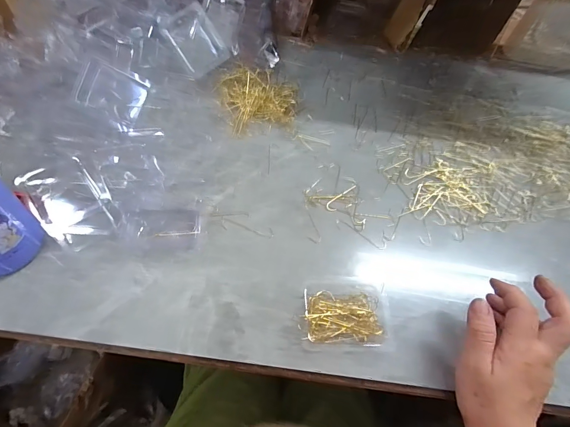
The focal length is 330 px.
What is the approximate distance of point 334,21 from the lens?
0.681m

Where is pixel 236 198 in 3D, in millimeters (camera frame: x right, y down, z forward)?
(-62, -20, 416)

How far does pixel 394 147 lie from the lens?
0.510m

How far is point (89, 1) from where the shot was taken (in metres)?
0.472

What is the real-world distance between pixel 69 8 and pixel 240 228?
414mm

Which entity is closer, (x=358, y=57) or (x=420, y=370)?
(x=420, y=370)

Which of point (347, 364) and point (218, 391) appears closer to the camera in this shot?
point (347, 364)

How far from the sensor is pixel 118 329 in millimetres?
309

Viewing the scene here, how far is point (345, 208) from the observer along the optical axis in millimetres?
427

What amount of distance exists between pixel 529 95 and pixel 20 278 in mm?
841

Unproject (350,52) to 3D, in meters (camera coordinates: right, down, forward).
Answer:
(0.126, -0.316, 0.660)

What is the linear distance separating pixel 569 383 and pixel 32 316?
531mm

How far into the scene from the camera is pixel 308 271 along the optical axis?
0.370 m

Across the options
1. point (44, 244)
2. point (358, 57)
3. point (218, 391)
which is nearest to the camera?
point (44, 244)

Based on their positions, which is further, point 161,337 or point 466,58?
point 466,58

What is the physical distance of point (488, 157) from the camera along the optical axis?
1.710 feet

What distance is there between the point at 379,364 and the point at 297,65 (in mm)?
503

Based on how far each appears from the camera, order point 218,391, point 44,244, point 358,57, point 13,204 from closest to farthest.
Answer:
1. point 13,204
2. point 44,244
3. point 218,391
4. point 358,57

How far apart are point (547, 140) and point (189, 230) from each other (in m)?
0.586

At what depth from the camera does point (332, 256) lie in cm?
38.1

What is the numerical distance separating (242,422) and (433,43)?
2.574 ft

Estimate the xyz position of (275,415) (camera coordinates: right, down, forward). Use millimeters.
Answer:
(-16, 283, 462)

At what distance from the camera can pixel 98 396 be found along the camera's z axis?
530mm
